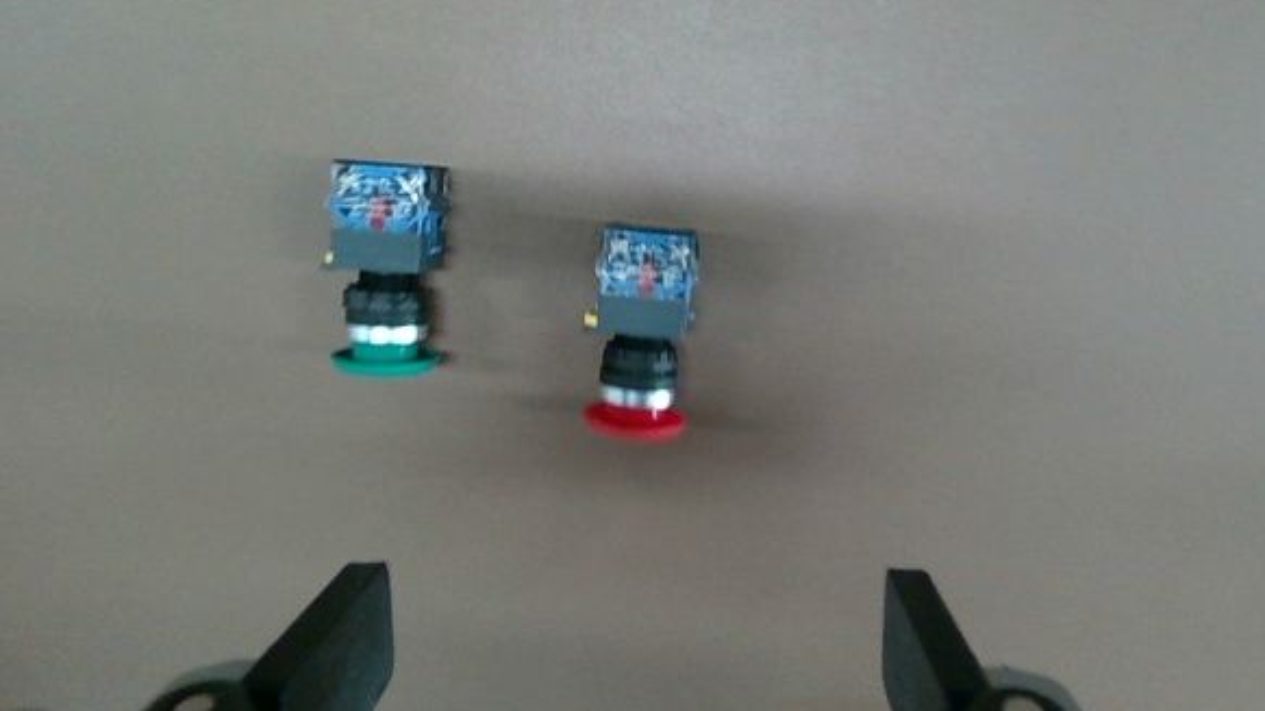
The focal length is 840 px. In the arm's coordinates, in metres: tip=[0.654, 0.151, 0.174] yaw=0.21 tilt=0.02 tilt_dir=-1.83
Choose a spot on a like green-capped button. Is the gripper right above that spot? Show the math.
Like green-capped button: at (385, 281)
Where the gripper would land: (672, 388)
Offset right in the image ≈ -0.104 m
Offset up in the image ≈ 0.042 m
Image right, in the arm's axes = (cos(yaw), sin(yaw)) = (cos(0.21), sin(0.21)) = (0.978, 0.208)
Image up, in the arm's axes = (-sin(yaw), cos(yaw)) = (-0.208, 0.978)
Move = offset right · image right + offset up · image up = -0.104 · (0.978, 0.208) + 0.042 · (-0.208, 0.978) = (-0.110, 0.019) m
Target = tip + move = (0.654, 0.151) + (-0.110, 0.019) = (0.544, 0.170) m
Length of the move = √((-0.110)² + 0.019²) = 0.112 m
Lined up (within 0.02 m)? 0.112 ≥ 0.02, so no
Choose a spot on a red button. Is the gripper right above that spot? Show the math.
Red button: at (642, 338)
Where the gripper would land: (672, 388)
Offset right in the image ≈ -0.012 m
Offset up in the image ≈ 0.018 m
Image right, in the arm's axes = (cos(yaw), sin(yaw)) = (cos(0.21), sin(0.21)) = (0.978, 0.208)
Image up, in the arm's axes = (-sin(yaw), cos(yaw)) = (-0.208, 0.978)
Move = offset right · image right + offset up · image up = -0.012 · (0.978, 0.208) + 0.018 · (-0.208, 0.978) = (-0.015, 0.015) m
Target = tip + move = (0.654, 0.151) + (-0.015, 0.015) = (0.639, 0.166) m
Length of the move = √((-0.015)² + 0.015²) = 0.021 m
Lined up (within 0.02 m)? 0.021 ≥ 0.02, so no
